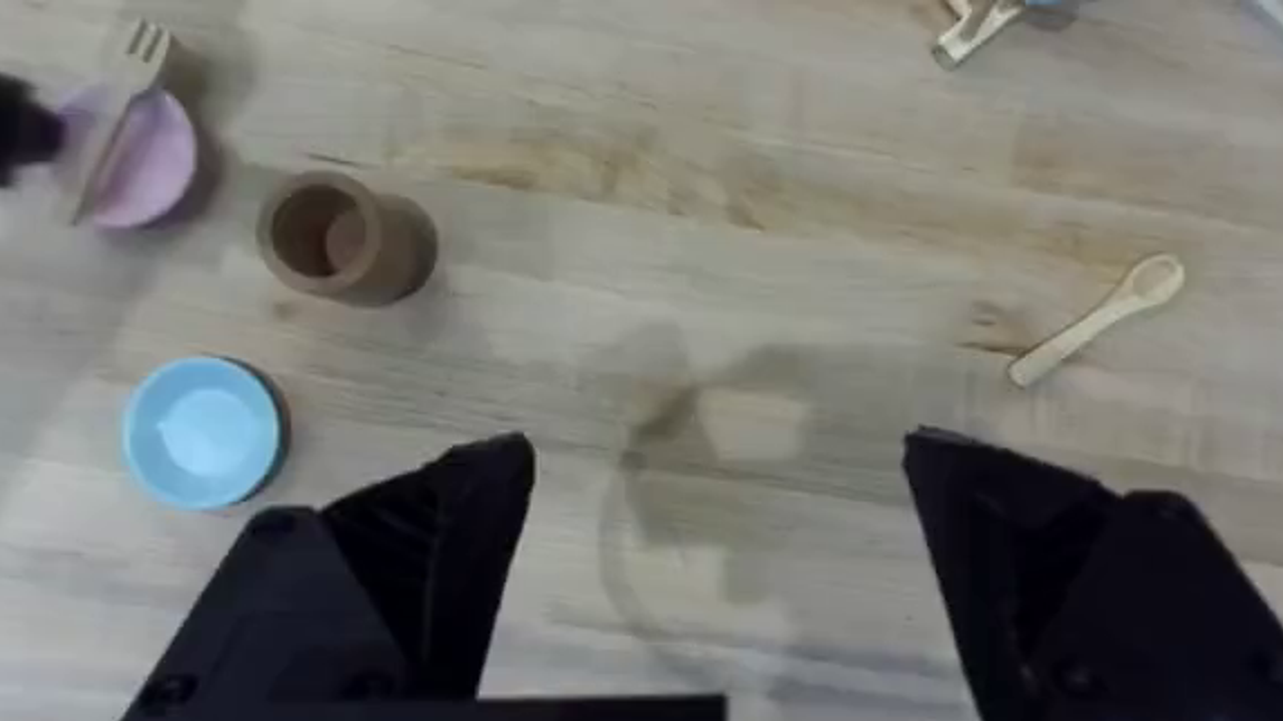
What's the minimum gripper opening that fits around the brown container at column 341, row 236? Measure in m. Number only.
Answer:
0.054
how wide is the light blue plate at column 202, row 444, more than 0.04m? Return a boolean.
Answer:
True
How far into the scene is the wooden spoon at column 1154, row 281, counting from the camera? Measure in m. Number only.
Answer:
0.444
